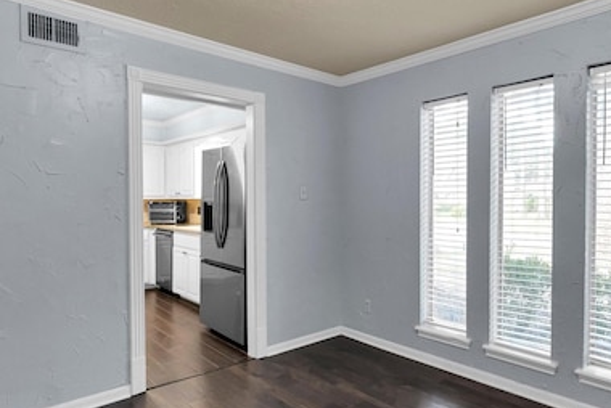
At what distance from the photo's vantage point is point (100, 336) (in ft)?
9.97

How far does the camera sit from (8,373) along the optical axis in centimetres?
275

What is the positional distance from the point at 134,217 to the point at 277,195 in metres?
1.18

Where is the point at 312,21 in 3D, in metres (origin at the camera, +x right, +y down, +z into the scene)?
(0.07, -1.22, 2.92)

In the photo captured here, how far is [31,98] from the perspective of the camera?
2.82m

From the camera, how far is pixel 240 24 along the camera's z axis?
3050 millimetres

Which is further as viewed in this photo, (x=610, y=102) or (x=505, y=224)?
(x=505, y=224)

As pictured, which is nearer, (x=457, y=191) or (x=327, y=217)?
(x=457, y=191)

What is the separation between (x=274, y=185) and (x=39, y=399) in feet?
6.93

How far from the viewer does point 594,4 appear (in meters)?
2.34

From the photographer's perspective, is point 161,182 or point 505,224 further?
point 161,182

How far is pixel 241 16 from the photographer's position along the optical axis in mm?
2909

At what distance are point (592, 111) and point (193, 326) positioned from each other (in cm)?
419

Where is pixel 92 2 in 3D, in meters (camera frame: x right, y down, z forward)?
(-1.25, -1.22, 2.86)

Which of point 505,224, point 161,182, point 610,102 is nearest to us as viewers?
point 610,102

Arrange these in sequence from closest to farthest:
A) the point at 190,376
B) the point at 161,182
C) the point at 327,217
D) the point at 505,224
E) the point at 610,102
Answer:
1. the point at 610,102
2. the point at 505,224
3. the point at 190,376
4. the point at 327,217
5. the point at 161,182

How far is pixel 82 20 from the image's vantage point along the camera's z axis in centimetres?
296

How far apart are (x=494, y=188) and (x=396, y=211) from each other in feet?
3.13

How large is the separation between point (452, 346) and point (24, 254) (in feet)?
9.53

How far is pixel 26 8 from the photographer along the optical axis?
9.15ft

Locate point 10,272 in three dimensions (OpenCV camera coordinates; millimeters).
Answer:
(-1647, 393, 2760)

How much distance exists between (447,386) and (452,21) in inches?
101

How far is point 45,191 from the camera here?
2866 mm
